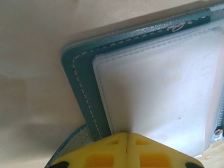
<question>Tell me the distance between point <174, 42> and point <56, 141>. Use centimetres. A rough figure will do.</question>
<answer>7 centimetres</answer>
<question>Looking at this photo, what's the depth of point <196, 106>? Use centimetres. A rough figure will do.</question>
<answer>9 centimetres</answer>
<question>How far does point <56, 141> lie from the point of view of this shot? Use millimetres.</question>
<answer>92 millimetres</answer>
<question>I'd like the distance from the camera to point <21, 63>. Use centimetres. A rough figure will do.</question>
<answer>6 centimetres</answer>
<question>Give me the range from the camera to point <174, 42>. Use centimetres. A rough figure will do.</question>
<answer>7 centimetres</answer>
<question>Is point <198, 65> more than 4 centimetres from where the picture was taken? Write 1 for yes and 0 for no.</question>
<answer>1</answer>
